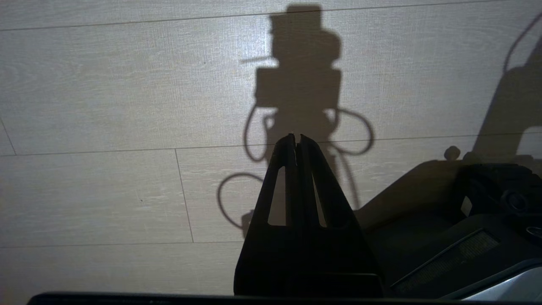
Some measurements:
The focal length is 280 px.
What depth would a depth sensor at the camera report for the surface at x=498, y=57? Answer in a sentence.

Relative to the camera, the surface at x=498, y=57 sits at a depth of 399 millimeters.

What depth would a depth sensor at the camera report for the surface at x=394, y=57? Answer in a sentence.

Relative to the camera, the surface at x=394, y=57 sits at a depth of 403 millimeters.

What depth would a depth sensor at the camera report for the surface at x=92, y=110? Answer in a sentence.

Relative to the camera, the surface at x=92, y=110 sits at a depth of 441 millimeters.

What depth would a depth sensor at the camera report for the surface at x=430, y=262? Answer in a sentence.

Relative to the camera, the surface at x=430, y=262 sits at a depth of 305 millimeters.

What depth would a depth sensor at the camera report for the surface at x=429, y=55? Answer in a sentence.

Relative to the camera, the surface at x=429, y=55 sits at a depth of 401 millimeters.

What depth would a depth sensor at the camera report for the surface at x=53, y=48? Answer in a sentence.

Relative to the camera, the surface at x=53, y=48 sits at a depth of 409 millimeters.

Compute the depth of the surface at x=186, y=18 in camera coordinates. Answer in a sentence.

The surface at x=186, y=18 sits 389 millimeters from the camera.

